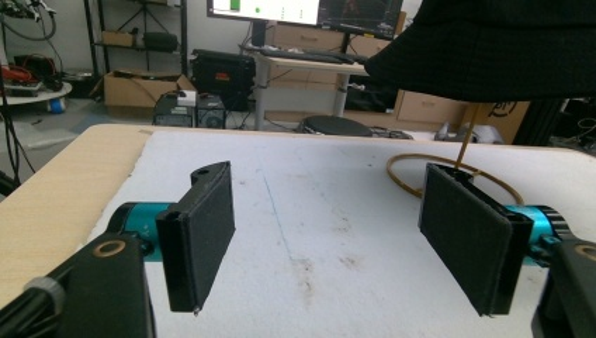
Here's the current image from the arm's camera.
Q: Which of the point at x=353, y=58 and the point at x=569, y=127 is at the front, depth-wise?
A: the point at x=353, y=58
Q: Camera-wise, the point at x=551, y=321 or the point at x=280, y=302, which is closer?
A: the point at x=551, y=321
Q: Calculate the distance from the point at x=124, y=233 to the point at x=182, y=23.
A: about 3124mm
